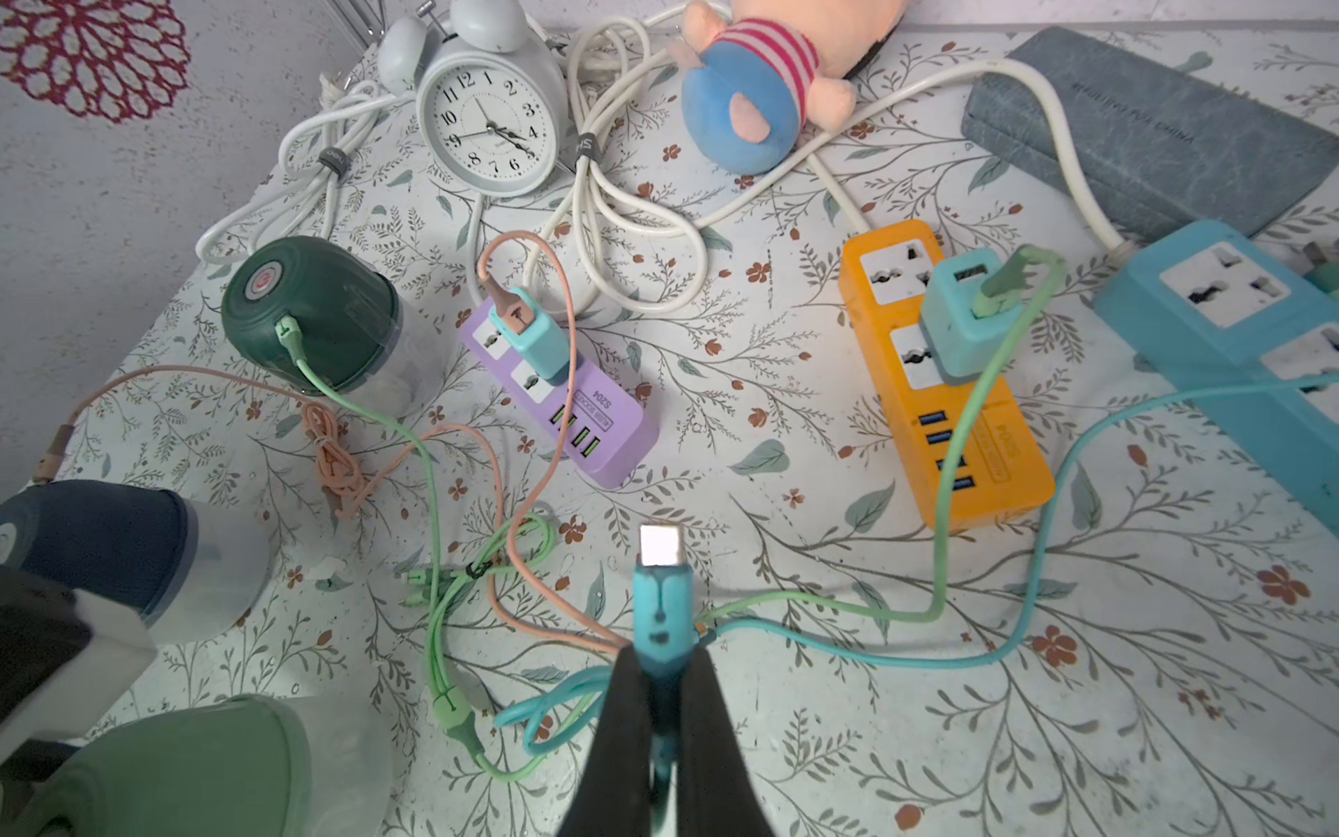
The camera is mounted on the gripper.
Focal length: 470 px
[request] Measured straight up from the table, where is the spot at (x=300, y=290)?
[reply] 11.1 cm
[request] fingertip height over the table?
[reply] 16.5 cm
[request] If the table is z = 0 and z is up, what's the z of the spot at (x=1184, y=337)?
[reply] 2.6 cm
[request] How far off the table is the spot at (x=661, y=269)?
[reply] 0.0 cm
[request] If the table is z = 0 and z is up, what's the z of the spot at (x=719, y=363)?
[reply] 0.0 cm
